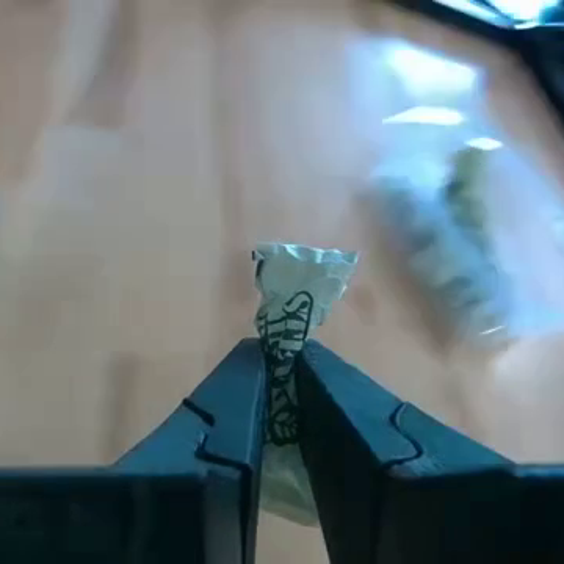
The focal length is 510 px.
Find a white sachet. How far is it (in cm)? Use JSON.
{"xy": [301, 273], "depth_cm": 10.1}
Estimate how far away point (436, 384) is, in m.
0.252
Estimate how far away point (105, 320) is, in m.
0.208
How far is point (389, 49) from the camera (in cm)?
44.8
